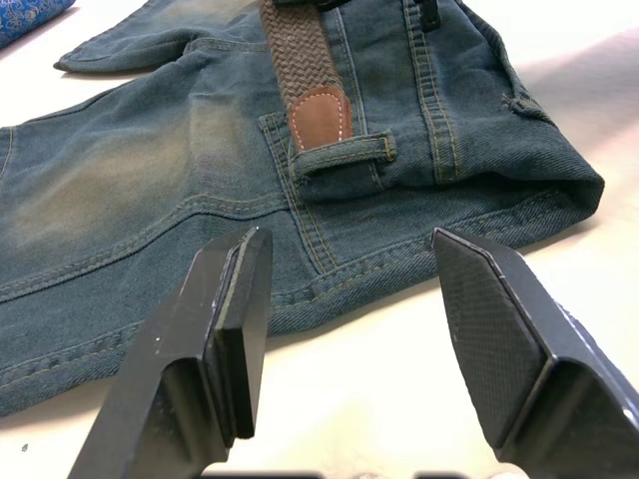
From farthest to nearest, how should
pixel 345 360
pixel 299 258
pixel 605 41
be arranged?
1. pixel 605 41
2. pixel 299 258
3. pixel 345 360

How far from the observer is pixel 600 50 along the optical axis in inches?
8.77

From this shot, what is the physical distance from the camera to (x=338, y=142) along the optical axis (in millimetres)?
189

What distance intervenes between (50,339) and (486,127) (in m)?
0.22

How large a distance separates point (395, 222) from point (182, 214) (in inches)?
4.51

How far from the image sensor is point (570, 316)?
60mm

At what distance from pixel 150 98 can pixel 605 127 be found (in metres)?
0.31

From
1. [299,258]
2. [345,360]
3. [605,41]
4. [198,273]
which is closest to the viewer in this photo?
[198,273]

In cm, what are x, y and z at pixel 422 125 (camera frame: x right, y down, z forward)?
(5.3, -5.5, 19.2)

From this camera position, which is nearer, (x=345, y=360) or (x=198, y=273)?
(x=198, y=273)

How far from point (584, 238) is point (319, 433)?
4.86 inches

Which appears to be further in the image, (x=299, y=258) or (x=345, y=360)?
(x=299, y=258)

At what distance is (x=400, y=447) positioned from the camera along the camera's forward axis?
0.391ft

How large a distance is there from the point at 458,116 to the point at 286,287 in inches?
4.64

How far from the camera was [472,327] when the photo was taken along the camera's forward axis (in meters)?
0.08

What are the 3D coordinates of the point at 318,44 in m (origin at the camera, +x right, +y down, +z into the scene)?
(0.001, -0.105, 0.211)

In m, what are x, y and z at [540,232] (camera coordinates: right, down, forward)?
(0.092, -0.002, 0.158)

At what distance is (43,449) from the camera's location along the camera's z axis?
0.15 metres

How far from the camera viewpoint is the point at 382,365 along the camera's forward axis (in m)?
0.14

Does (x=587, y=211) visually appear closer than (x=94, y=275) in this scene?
Yes

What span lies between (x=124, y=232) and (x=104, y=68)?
10.05 inches

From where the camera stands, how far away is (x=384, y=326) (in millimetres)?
146

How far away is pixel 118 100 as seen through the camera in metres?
0.32
